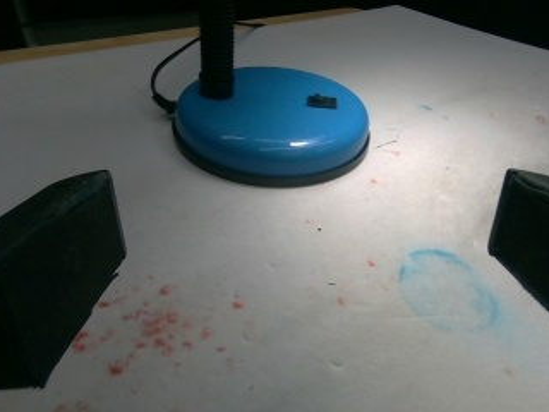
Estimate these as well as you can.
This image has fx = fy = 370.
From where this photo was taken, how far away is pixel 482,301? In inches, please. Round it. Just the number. 7
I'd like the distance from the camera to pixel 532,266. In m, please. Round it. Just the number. 0.07
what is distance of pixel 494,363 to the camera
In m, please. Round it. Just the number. 0.15
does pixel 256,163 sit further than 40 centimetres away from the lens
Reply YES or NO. NO.
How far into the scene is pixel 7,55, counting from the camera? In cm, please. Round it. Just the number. 35
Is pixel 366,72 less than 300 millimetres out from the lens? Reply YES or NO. NO.
